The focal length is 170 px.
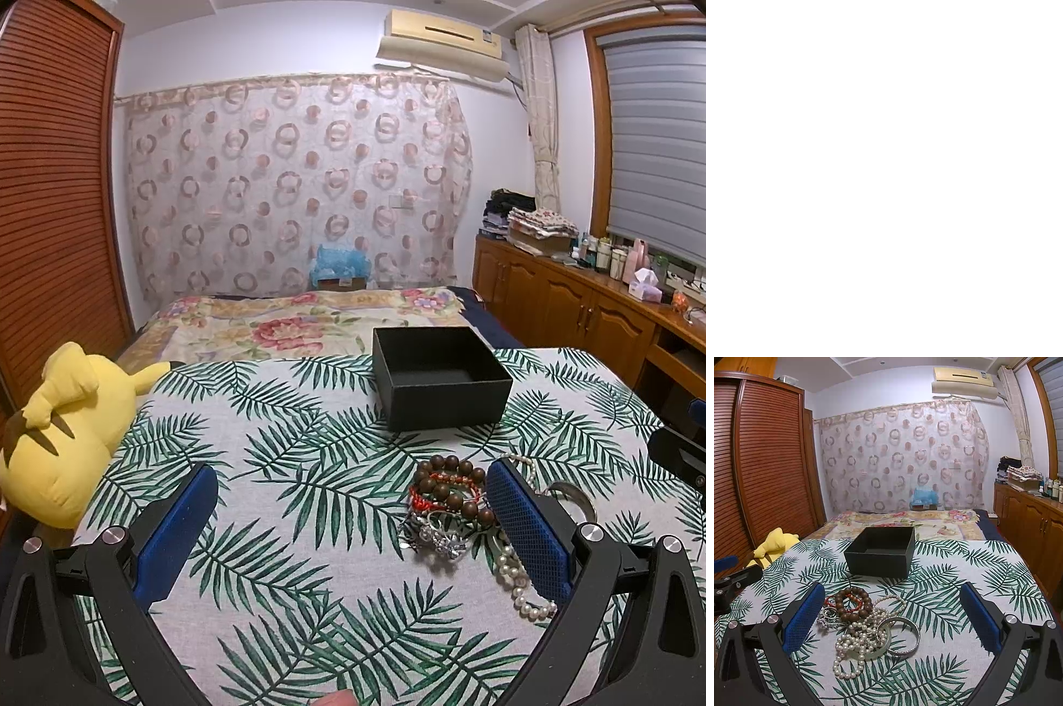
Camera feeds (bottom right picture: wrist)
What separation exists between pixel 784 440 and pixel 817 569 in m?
1.223

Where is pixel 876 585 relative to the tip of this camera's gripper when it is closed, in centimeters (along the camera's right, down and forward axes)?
(-2.8, 6.3, 17.9)

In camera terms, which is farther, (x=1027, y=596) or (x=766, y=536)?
(x=766, y=536)

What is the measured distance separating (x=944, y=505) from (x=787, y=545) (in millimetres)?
1920

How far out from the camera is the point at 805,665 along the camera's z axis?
15.3 centimetres

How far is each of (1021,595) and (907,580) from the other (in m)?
0.227

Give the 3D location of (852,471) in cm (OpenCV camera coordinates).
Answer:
(-50.8, -83.9, 218.6)

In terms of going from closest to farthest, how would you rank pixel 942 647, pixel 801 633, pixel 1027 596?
pixel 801 633, pixel 942 647, pixel 1027 596

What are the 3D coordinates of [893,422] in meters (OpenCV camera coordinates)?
(0.055, -1.428, 1.833)

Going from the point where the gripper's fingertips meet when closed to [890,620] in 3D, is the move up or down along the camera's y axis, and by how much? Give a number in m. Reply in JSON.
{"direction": "down", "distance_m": 0.091}

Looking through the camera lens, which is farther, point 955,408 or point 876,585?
point 955,408

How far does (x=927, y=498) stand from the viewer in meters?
2.074

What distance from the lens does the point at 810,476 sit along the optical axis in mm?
1368

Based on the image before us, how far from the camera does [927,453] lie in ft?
6.337

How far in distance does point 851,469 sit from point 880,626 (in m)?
2.266

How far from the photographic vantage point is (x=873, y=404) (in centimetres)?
178.4

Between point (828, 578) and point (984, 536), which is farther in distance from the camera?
point (984, 536)

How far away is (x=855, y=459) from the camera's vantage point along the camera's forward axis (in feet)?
6.934

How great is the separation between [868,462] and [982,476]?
152.7 cm

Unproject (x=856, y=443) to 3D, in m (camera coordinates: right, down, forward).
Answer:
(-0.448, -1.216, 2.017)

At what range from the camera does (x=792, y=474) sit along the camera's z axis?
3.751 ft

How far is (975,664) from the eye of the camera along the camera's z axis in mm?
135

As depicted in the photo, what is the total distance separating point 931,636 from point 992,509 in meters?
2.316

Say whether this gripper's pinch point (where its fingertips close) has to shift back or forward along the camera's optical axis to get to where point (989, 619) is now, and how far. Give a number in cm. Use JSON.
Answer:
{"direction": "back", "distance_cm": 6.5}

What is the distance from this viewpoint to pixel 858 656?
0.170 meters

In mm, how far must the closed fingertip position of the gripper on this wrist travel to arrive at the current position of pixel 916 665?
131

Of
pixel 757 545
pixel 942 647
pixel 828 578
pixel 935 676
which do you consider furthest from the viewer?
pixel 757 545
